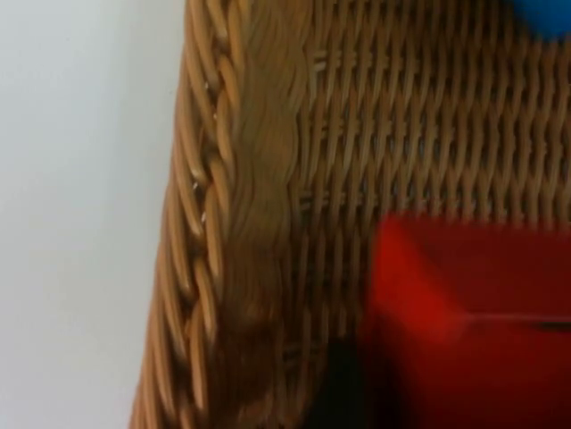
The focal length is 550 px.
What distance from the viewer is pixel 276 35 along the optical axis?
150mm

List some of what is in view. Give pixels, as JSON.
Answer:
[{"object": "red cube", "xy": [472, 330]}]

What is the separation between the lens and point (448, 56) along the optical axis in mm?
191

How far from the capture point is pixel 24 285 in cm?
16.9

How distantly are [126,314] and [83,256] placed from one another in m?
0.023

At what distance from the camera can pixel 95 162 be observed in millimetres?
180

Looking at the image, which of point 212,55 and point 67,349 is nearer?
point 212,55

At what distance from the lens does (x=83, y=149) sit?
0.591 ft

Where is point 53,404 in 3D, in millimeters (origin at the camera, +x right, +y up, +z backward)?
(-69, -53, -163)

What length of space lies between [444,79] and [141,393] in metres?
0.141

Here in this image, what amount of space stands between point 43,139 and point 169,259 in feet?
0.309

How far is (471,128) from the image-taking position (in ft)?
0.611

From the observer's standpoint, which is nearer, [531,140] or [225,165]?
[225,165]

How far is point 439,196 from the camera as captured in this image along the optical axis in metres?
0.179

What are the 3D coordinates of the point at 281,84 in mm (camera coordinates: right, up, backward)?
(-2, 40, -158)

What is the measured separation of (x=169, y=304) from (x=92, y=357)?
0.234ft

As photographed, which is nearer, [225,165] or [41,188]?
[225,165]

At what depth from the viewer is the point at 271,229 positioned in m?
0.153
